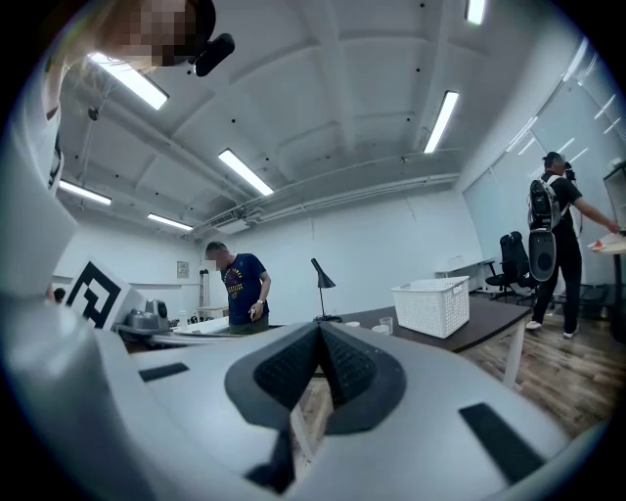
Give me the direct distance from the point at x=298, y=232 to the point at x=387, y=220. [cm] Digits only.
216.6
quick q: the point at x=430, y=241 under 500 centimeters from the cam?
yes
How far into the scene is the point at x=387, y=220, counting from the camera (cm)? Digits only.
318.2
